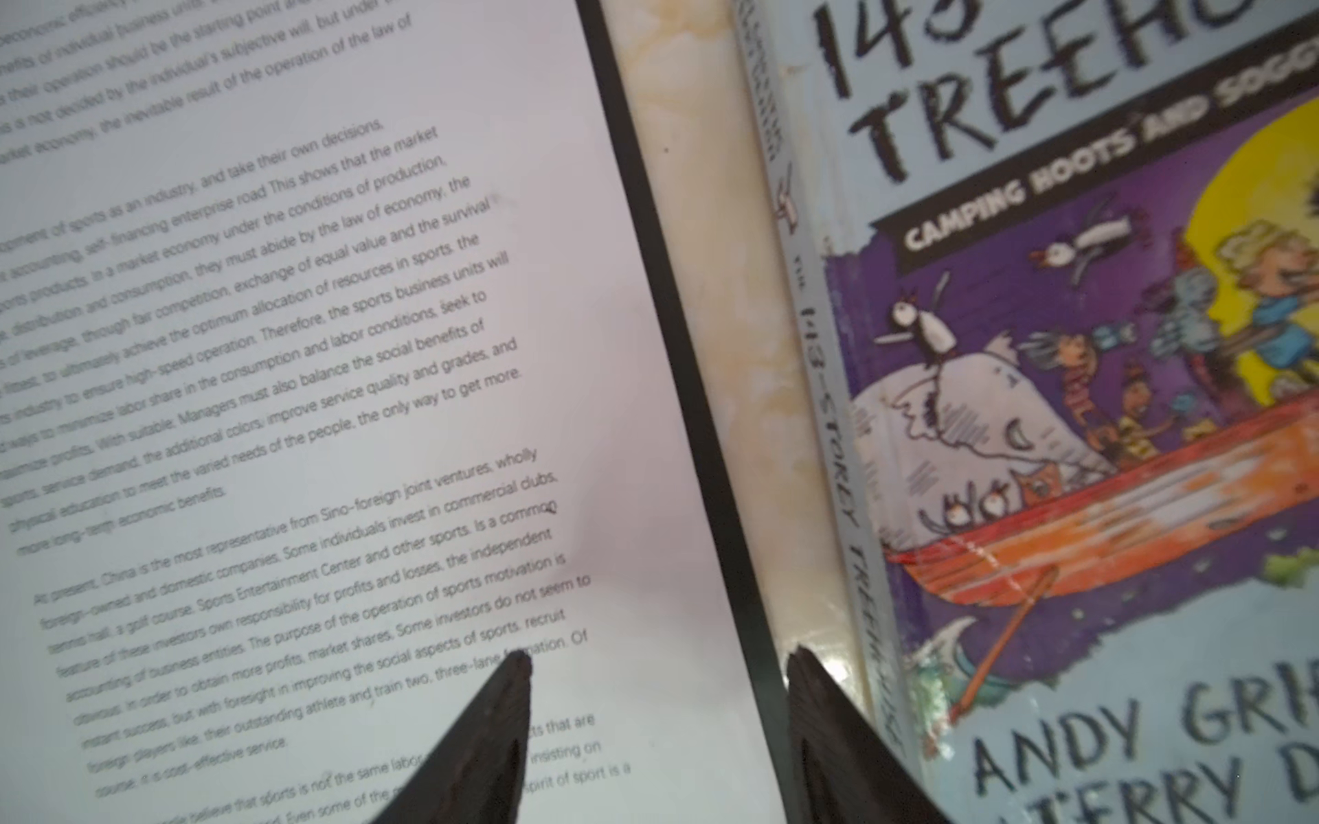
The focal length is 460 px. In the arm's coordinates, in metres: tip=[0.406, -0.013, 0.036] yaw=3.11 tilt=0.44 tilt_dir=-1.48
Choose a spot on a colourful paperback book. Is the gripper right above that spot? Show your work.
Colourful paperback book: pixel (1046, 173)
Spot straight below the gripper: (654, 626)
Offset right in the picture ~ 0.075 m
Offset up in the picture ~ 0.092 m
Picture right, in the arm's axes = (cos(yaw), sin(yaw)) = (cos(3.11), sin(3.11)) = (-1.000, 0.032)
Picture up, in the arm's axes = (-sin(yaw), cos(yaw)) = (-0.032, -1.000)
Move = offset right * picture right + offset up * picture up = 0.075 * (-1.000, 0.032) + 0.092 * (-0.032, -1.000) = (-0.078, -0.090) m
Target = tip + move = (0.406, -0.013) + (-0.078, -0.090) = (0.328, -0.103) m
Distance to move = sqrt((-0.078)**2 + (-0.090)**2) = 0.119 m
Lined up (within 0.02 m)? 0.119 >= 0.02, so no
